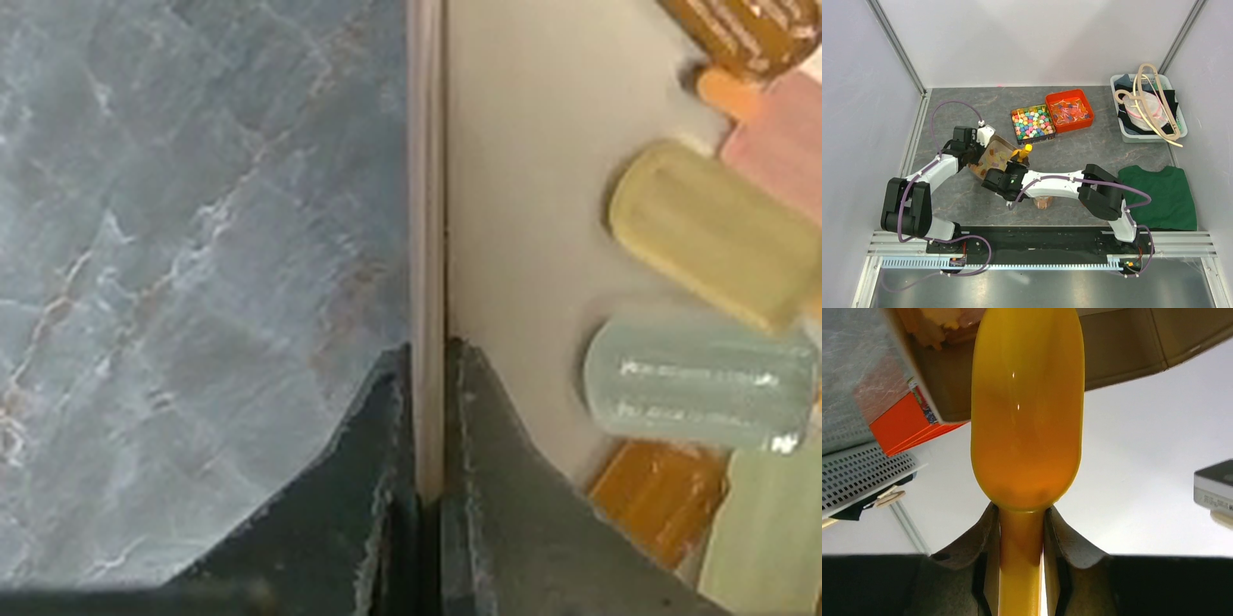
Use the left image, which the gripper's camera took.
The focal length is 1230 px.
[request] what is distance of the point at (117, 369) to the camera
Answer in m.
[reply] About 0.214 m.
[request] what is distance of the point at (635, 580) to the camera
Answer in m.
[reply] About 0.083 m.
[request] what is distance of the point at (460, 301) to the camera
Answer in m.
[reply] About 0.166 m.
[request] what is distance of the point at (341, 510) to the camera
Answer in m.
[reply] About 0.097 m.
